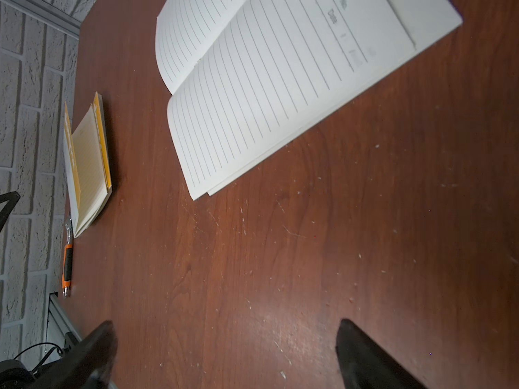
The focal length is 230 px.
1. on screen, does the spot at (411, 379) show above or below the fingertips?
Below
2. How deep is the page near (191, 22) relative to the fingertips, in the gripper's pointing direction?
256 mm
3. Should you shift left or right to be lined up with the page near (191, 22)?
Left
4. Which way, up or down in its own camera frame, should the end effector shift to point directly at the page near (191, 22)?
Up
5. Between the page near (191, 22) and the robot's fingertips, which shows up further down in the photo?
The robot's fingertips
